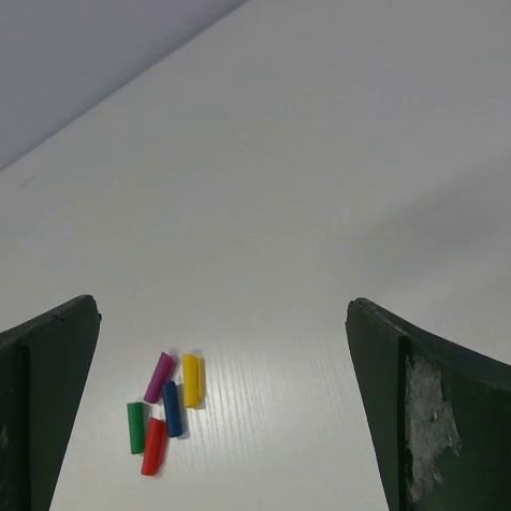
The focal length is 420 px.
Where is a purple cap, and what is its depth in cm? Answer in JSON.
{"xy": [166, 365], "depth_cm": 35.2}
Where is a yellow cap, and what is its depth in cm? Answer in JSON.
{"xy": [192, 364], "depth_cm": 34.0}
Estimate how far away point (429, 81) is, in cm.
34.7
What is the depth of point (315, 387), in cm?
29.3
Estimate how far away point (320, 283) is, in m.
0.322
